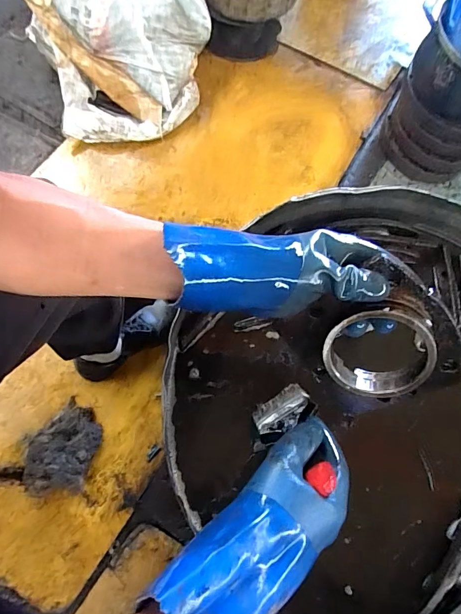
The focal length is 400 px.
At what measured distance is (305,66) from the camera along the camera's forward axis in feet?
4.30

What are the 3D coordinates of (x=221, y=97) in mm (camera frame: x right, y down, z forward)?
(-22, -589, 1242)

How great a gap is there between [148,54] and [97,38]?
0.12m

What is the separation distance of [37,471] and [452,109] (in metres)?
1.18

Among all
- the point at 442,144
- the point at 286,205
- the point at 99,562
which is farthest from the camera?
the point at 442,144

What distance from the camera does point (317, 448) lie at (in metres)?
0.33

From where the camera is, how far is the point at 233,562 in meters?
0.23

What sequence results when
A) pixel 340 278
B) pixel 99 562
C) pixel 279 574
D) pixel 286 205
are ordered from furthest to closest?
pixel 99 562 → pixel 286 205 → pixel 340 278 → pixel 279 574

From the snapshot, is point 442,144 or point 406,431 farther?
point 442,144

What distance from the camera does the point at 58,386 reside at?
2.796 ft

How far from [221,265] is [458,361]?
0.25 meters

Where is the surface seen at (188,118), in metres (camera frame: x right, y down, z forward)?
(-0.114, -0.508, 1.189)

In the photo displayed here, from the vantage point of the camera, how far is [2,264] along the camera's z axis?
340 mm

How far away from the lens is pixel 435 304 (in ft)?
1.17

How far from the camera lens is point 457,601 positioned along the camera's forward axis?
391mm

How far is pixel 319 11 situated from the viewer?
142.8 centimetres

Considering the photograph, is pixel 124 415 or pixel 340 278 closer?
pixel 340 278

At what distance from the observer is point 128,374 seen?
34.65 inches

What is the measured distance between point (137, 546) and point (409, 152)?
1130 mm

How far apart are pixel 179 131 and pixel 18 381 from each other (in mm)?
786

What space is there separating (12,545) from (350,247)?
0.81m

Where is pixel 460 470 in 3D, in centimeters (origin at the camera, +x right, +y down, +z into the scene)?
(29.2, 20.9, 46.8)

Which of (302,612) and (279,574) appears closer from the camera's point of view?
(279,574)
